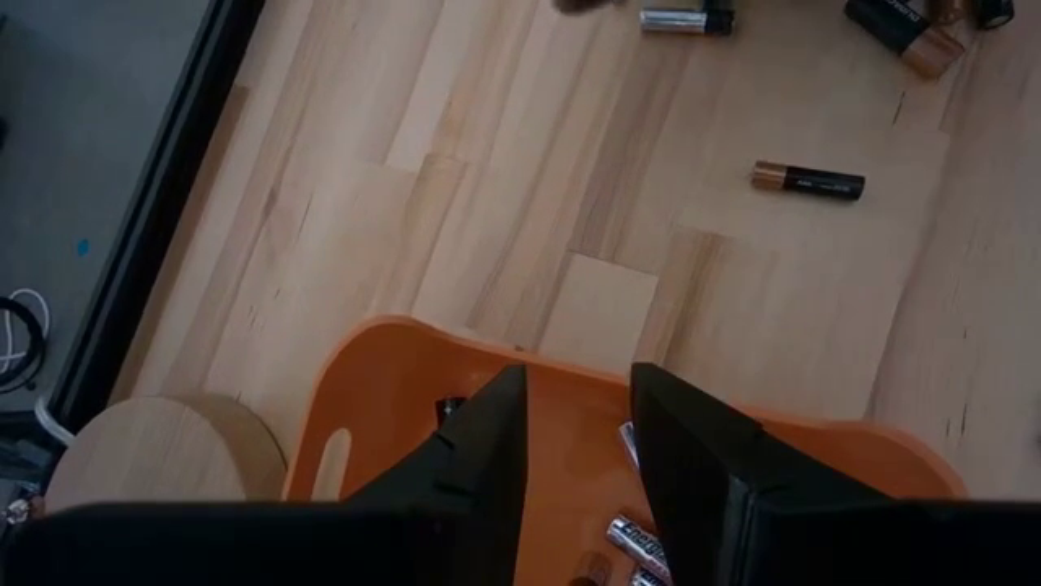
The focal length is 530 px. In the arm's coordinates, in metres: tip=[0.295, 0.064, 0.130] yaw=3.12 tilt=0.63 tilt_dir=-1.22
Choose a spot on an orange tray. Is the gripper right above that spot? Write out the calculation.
Orange tray: at (402, 365)
Where the gripper would land: (625, 408)
Error right in the image: about -0.084 m
Error up in the image: about 0.016 m
Image right, in the arm's axes = (cos(yaw), sin(yaw)) = (cos(3.12), sin(3.12)) = (-1.000, 0.022)
Image up, in the arm's axes = (-sin(yaw), cos(yaw)) = (-0.022, -1.000)
Move = error right * image right + error up * image up = -0.084 * (-1.000, 0.022) + 0.016 * (-0.022, -1.000) = (0.084, -0.018) m
New position = tip + move = (0.295, 0.064) + (0.084, -0.018) = (0.379, 0.046) m
Distance to move = sqrt(0.084^2 + (-0.018)^2) = 0.086 m
Lined up (within 0.02 m)? 0.086 >= 0.02, so no
